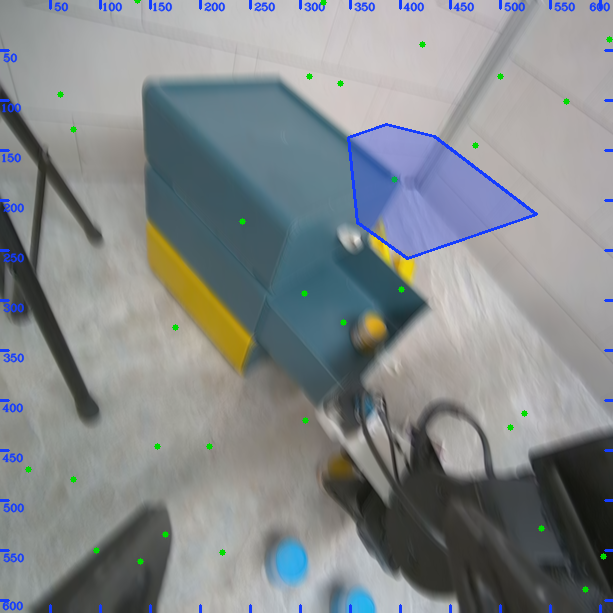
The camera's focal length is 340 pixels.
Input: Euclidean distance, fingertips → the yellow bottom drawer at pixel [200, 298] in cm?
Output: 34.1 cm
